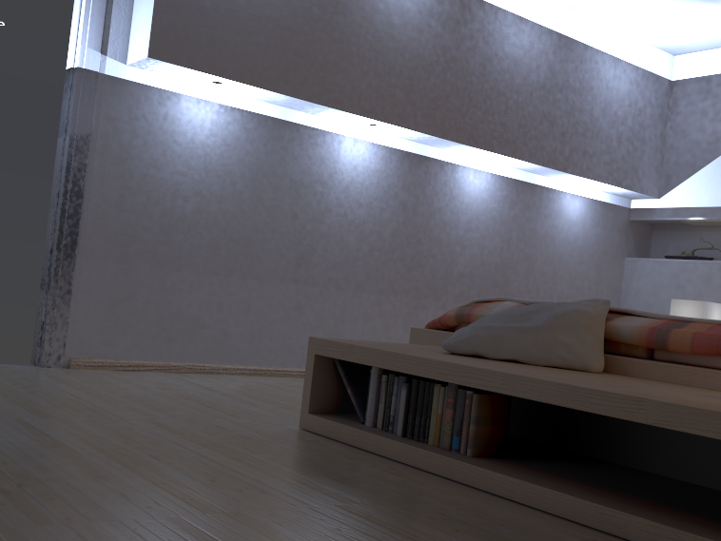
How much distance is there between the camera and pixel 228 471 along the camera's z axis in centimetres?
202

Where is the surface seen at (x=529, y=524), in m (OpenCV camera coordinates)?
(0.37, 0.55, 1.86)

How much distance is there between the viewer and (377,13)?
4347 millimetres

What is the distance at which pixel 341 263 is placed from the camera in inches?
179

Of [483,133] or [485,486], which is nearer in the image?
[485,486]

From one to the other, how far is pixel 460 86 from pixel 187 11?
1697 mm

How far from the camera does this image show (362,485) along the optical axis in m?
2.04

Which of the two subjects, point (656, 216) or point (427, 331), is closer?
point (427, 331)

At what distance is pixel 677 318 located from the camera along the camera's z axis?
2.73 m

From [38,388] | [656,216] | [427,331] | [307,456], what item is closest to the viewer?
[307,456]

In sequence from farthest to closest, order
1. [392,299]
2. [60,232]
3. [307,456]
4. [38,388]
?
1. [392,299]
2. [60,232]
3. [38,388]
4. [307,456]

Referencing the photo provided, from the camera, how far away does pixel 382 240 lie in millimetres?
4729

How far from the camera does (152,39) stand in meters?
3.58

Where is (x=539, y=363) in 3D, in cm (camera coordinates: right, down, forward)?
(54, 28, 257)

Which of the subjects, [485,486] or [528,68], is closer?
[485,486]

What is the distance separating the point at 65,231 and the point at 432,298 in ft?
7.28

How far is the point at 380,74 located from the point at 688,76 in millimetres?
2666

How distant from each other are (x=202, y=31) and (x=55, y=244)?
1.14 m

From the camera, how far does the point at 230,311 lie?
13.6 feet

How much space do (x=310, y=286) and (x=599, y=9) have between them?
257cm

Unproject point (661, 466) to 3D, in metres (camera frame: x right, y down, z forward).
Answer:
(0.83, 0.54, 2.37)

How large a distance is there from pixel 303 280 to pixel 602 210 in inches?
101

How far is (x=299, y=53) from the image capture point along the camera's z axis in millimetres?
4060
